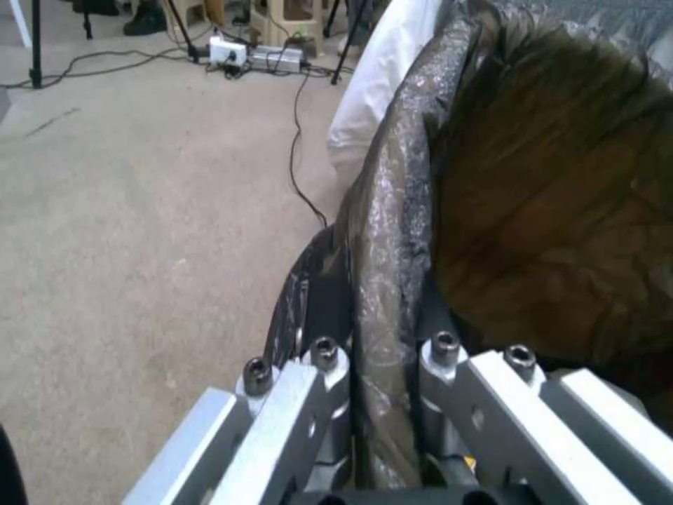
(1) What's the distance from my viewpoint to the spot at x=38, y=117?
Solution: The spot at x=38, y=117 sits 1.14 meters from the camera.
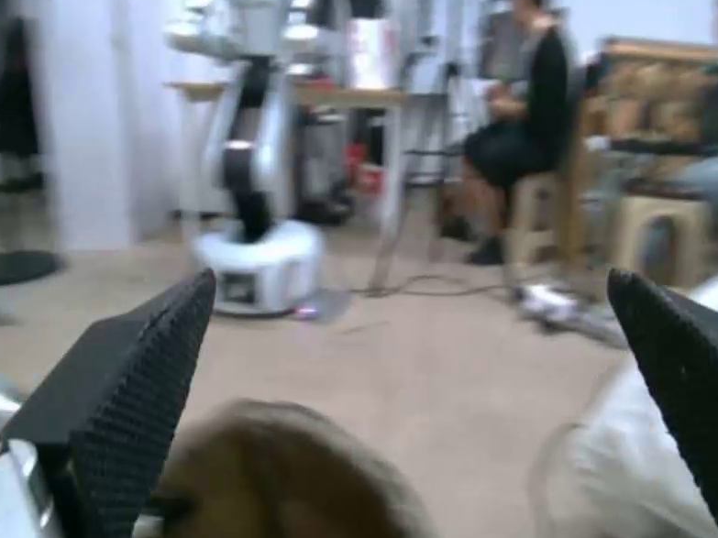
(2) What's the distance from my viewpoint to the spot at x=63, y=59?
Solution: The spot at x=63, y=59 sits 2.13 meters from the camera.
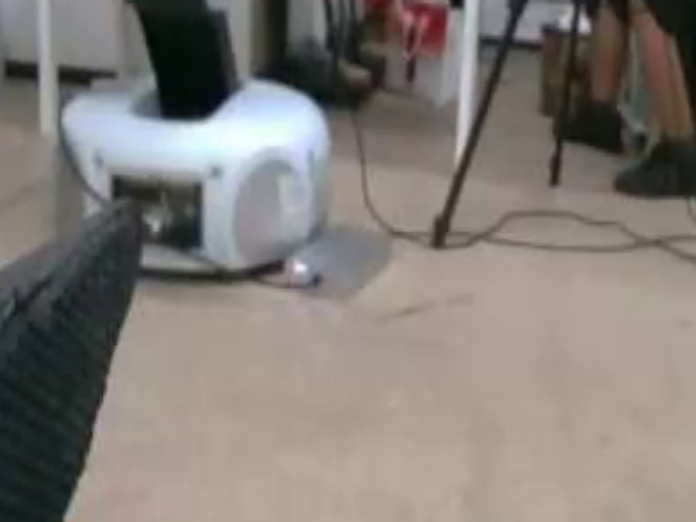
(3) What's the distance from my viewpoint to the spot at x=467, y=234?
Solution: The spot at x=467, y=234 sits 1.91 meters from the camera.
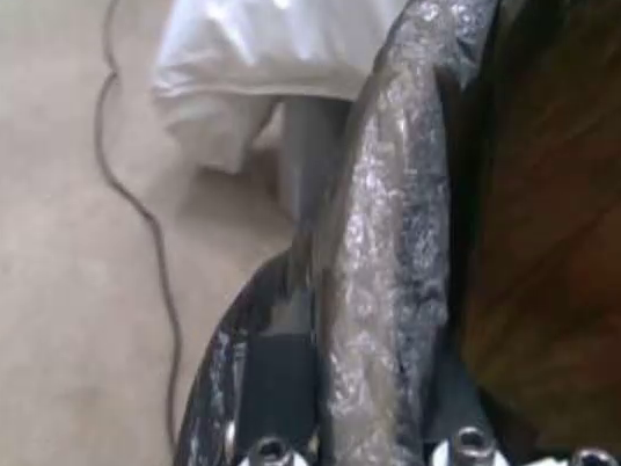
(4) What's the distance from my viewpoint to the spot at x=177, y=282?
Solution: The spot at x=177, y=282 sits 0.81 meters from the camera.
